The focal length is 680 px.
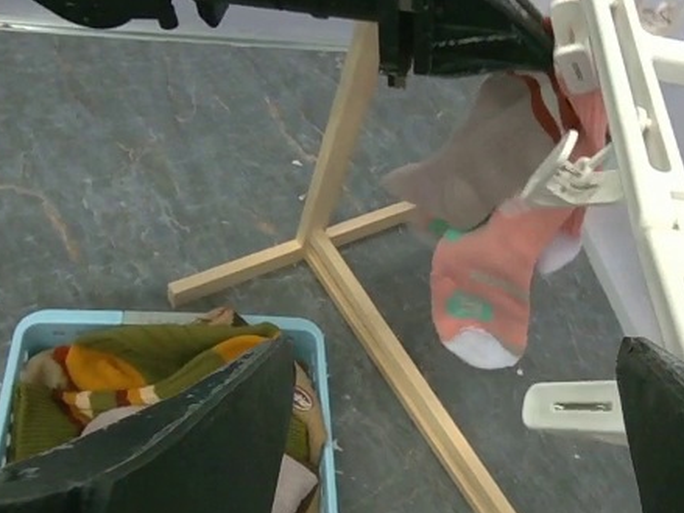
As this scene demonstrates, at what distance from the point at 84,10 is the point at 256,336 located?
0.235 m

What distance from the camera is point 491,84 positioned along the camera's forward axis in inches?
16.51

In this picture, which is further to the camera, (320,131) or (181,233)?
(320,131)

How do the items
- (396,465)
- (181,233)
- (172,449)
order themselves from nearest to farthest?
1. (172,449)
2. (396,465)
3. (181,233)

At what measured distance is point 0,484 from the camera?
0.260ft

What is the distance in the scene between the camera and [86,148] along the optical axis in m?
0.704

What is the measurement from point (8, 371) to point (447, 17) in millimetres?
360

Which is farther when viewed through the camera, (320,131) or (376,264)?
(320,131)

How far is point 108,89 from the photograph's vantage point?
2.473 ft

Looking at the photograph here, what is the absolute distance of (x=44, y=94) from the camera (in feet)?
2.400

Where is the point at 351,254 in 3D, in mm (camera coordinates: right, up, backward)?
(12, 1, -698)

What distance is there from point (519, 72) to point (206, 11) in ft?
0.590

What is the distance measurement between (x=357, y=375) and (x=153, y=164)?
0.962 ft

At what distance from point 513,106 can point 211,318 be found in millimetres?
266

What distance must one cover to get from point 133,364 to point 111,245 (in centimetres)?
17.2

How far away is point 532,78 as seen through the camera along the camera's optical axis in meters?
0.393

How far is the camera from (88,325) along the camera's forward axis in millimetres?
512

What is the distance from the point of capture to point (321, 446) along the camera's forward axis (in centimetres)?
48.3

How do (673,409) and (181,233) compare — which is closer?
(673,409)

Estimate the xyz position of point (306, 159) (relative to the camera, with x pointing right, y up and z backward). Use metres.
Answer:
(-0.035, 0.105, -0.758)

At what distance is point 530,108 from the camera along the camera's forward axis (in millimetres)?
410

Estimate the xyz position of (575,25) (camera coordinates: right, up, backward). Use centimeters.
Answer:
(9.5, 9.4, -26.4)

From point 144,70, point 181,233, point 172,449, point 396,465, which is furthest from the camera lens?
point 144,70
